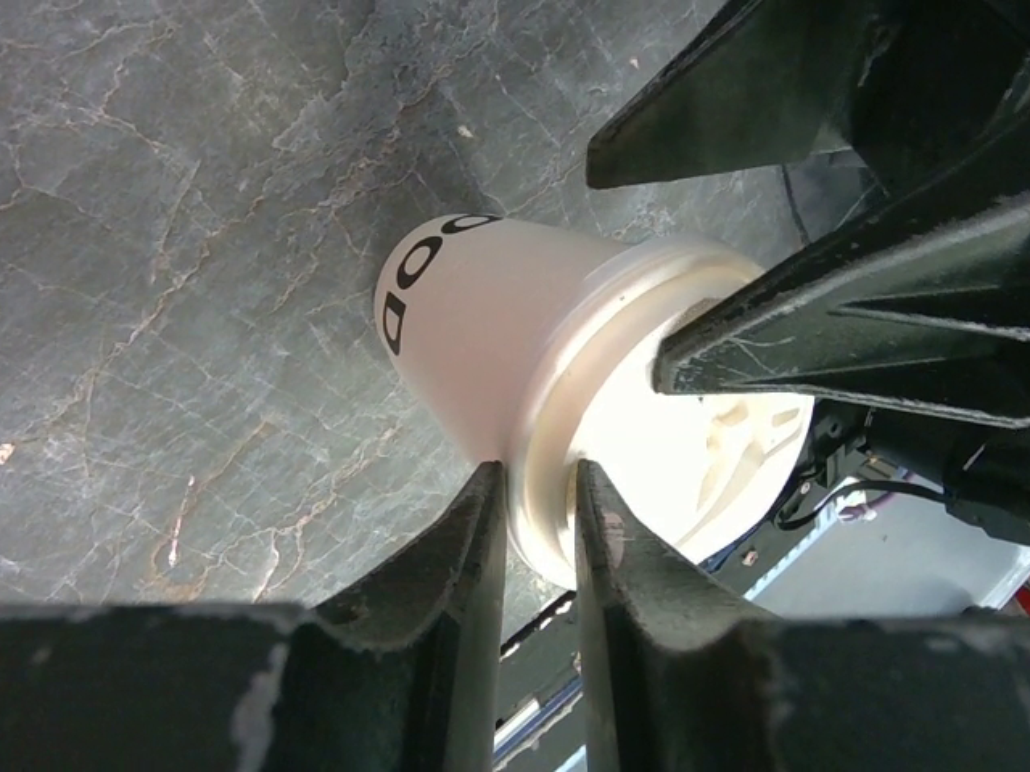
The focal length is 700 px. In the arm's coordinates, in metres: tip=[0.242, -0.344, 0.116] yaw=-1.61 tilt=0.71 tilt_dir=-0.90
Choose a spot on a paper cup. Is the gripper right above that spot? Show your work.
Paper cup: pixel (528, 312)
Going straight down, the gripper lands at: (458, 409)
Gap right in the picture ≈ 0.008 m
Gap up in the picture ≈ 0.029 m
Picture right, in the arm's axes = (cos(yaw), sin(yaw)) = (cos(-1.61), sin(-1.61)) = (-0.039, -0.999)
Picture up, in the arm's axes = (-sin(yaw), cos(yaw)) = (0.999, -0.039)
Move = gap right · picture right + gap up · picture up = 0.008 · (-0.039, -0.999) + 0.029 · (0.999, -0.039) = (0.029, -0.009) m
Goal = tip + move = (0.242, -0.344) + (0.029, -0.009) = (0.271, -0.353) m
Distance to move = √(0.029² + (-0.009)²) = 0.030 m
Lined up (within 0.02 m)? 0.030 ≥ 0.02, so no
